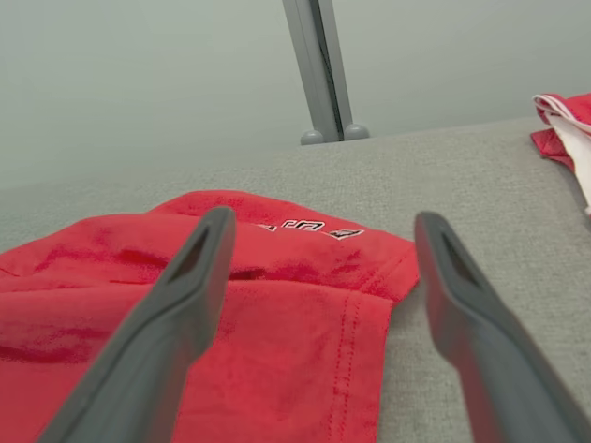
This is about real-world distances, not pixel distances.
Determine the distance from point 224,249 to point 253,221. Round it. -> Estimated: 18 centimeters.
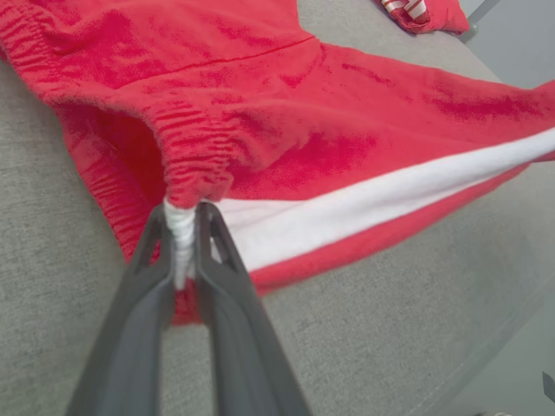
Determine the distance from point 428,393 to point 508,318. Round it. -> Estimated: 10 centimeters.
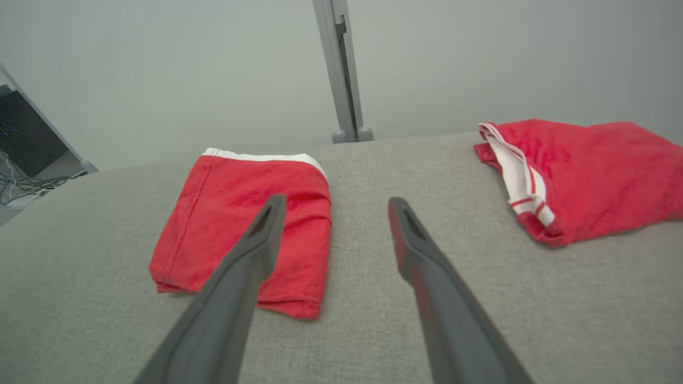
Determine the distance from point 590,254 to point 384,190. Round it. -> Estimated: 19 centimeters.
